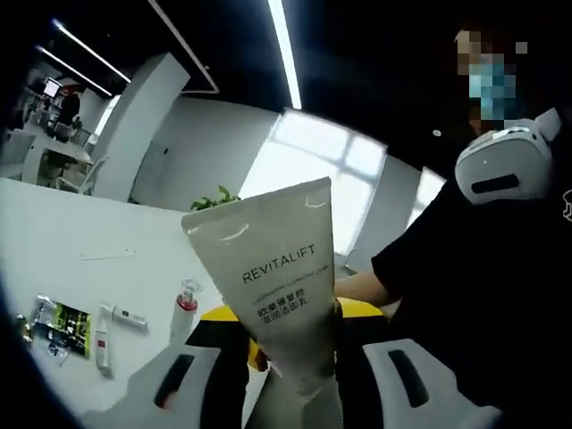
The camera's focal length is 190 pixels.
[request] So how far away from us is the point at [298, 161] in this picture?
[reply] 2751 mm
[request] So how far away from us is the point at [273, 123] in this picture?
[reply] 2806 mm
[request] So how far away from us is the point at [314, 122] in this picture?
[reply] 2781 mm
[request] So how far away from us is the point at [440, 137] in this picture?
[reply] 1842 mm
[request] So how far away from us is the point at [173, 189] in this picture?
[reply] 2834 mm
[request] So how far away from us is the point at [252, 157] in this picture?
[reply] 2773 mm
